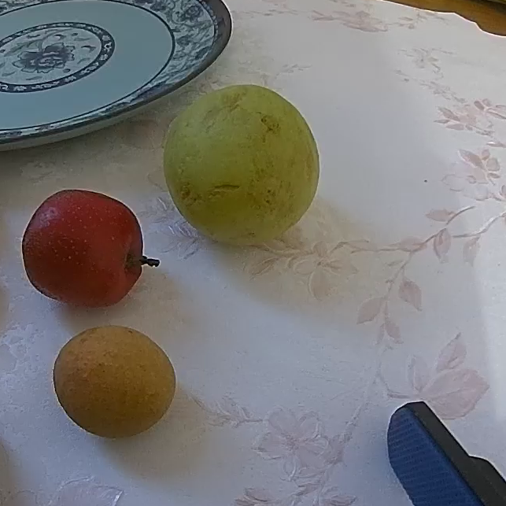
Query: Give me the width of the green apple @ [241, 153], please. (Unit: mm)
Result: 42
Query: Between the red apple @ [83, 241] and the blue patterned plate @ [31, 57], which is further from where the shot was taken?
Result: blue patterned plate
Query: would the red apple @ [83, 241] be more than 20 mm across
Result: Yes.
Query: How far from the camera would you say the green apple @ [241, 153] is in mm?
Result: 120
